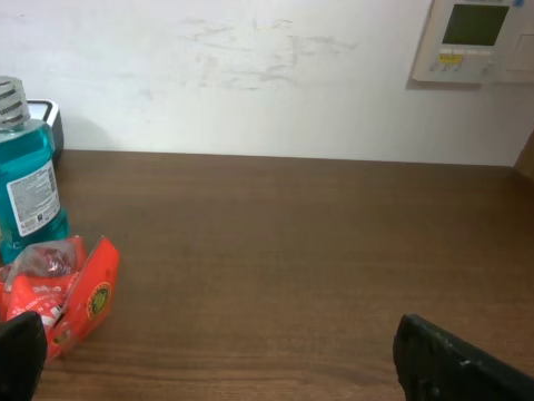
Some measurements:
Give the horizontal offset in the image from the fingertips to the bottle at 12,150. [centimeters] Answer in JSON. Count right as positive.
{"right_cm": -17.3}
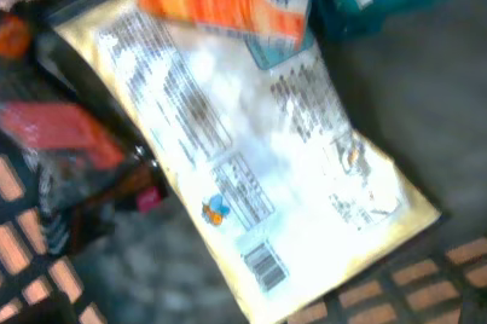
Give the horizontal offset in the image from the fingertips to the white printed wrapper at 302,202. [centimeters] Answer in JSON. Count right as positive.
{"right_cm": 1.9}
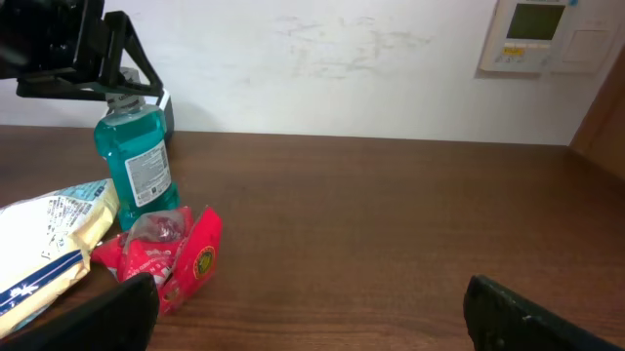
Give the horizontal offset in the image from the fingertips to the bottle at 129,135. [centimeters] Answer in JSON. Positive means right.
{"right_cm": -17.3}
